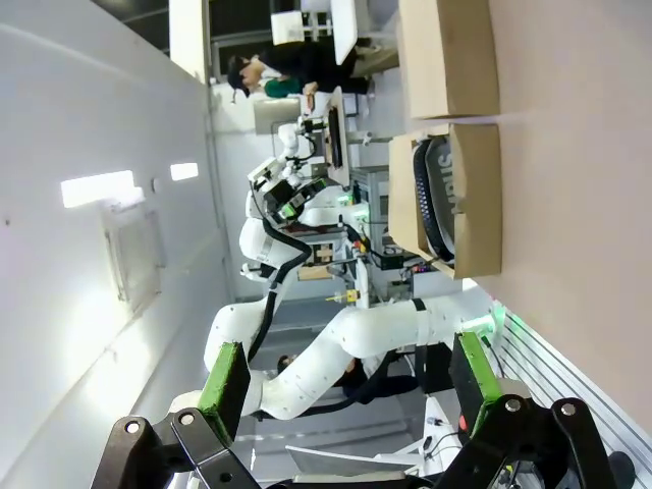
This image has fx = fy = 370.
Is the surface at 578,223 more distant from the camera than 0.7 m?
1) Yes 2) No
2
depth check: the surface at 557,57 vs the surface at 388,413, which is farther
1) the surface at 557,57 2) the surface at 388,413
2
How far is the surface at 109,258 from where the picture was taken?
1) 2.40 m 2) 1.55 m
1
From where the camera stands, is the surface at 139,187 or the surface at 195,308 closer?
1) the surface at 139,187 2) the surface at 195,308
1
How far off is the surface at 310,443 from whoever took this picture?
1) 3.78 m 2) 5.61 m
1
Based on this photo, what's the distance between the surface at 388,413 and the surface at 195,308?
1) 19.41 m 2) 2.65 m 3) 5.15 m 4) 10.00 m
2
